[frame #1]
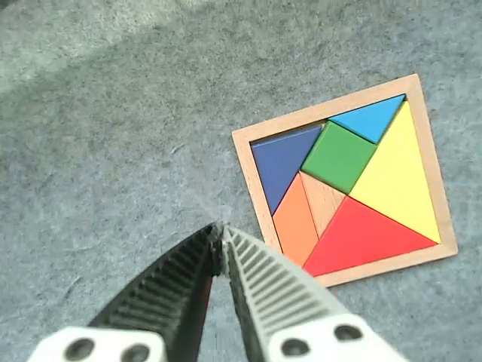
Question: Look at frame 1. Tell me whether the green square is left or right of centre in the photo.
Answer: right

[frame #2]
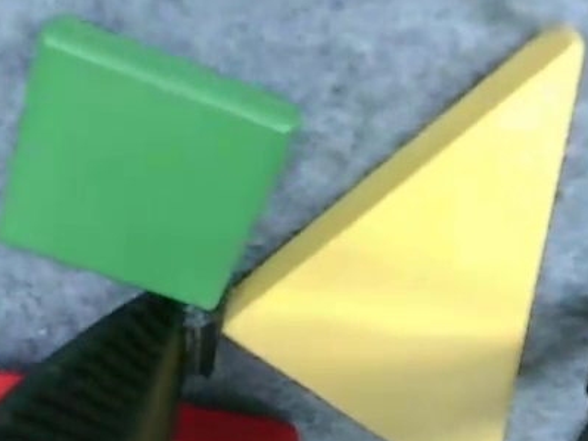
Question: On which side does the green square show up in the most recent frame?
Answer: left

